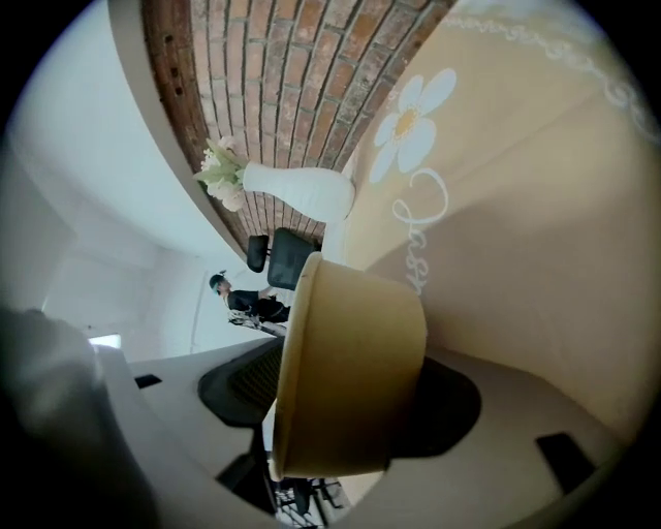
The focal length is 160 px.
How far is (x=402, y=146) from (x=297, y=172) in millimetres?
181

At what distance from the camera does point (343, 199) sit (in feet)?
0.909

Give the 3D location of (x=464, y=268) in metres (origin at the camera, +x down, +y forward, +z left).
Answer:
(0.003, 0.076, -0.079)

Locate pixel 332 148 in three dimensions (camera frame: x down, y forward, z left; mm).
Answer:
(-423, 499, -2)

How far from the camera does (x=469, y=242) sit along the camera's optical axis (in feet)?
0.245

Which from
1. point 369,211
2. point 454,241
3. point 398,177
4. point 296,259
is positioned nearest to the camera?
point 454,241

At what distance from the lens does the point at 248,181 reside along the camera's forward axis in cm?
24.9

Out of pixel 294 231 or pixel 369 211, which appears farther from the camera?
pixel 294 231

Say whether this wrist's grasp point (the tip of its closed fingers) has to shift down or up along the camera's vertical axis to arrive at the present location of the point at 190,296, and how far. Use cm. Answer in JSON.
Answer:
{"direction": "down", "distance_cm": 45.0}

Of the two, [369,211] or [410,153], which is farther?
[369,211]

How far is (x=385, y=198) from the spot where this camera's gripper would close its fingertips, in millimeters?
166

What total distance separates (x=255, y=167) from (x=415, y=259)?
294 millimetres

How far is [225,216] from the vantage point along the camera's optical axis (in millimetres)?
1125

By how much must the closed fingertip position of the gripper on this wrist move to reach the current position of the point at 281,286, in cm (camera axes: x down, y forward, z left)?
(16.5, 130.1, 46.0)

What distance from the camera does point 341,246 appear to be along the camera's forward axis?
11.87 inches

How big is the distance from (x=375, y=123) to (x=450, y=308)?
0.350 meters

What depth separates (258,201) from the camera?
0.902m

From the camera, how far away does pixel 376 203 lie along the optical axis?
198 mm

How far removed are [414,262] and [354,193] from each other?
210 millimetres

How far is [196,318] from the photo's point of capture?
6.087ft

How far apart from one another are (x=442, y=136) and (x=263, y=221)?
125.2cm

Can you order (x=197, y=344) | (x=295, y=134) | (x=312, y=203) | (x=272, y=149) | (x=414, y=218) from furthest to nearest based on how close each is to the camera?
(x=197, y=344) > (x=272, y=149) > (x=295, y=134) > (x=312, y=203) > (x=414, y=218)

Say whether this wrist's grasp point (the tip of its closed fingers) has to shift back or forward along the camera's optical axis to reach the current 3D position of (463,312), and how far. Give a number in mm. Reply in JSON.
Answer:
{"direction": "back", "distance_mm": 35}

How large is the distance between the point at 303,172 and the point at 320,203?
65 millimetres

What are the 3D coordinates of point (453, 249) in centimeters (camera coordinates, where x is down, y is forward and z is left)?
(-0.9, 8.5, -7.8)

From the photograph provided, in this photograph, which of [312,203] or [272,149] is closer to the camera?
[312,203]

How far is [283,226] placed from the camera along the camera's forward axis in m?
1.202
